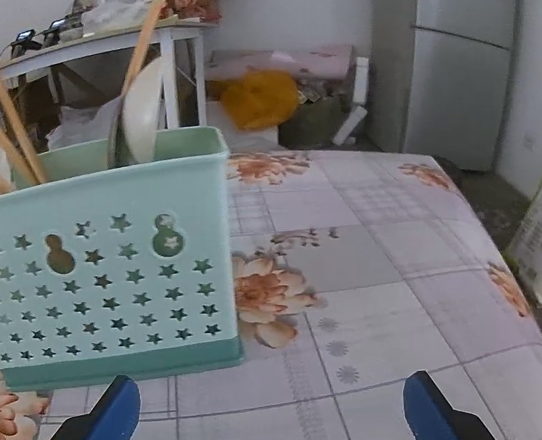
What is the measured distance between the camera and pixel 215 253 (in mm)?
190

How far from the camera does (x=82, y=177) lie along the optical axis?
15.2 cm

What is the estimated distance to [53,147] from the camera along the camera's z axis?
127.7cm

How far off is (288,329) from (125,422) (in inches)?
7.21

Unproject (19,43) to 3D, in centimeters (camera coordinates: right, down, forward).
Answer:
(-108.5, -83.6, 120.9)

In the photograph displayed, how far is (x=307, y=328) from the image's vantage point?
262mm

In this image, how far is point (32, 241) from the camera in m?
0.159

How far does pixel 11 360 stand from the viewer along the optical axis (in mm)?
191

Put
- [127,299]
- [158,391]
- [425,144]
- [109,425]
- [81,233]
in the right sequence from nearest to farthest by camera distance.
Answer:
1. [109,425]
2. [81,233]
3. [127,299]
4. [158,391]
5. [425,144]

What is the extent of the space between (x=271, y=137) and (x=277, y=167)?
1.269 m

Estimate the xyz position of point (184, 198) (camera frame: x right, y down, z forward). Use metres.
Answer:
(-0.040, -0.011, 0.170)

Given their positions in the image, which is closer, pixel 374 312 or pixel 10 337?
pixel 10 337

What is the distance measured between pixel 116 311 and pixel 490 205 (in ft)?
5.632

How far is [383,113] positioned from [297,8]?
0.798 m

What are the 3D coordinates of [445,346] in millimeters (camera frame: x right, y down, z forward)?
(130, 90, 240)

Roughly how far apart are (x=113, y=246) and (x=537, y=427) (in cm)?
28.6

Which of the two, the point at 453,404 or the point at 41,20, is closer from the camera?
the point at 453,404

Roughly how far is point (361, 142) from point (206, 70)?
971 mm

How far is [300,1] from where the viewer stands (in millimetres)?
1880

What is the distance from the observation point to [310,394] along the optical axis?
0.211 meters

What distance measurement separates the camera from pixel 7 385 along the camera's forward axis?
201mm

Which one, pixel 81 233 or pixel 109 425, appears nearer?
pixel 109 425

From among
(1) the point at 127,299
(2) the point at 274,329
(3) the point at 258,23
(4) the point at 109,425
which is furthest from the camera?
(3) the point at 258,23
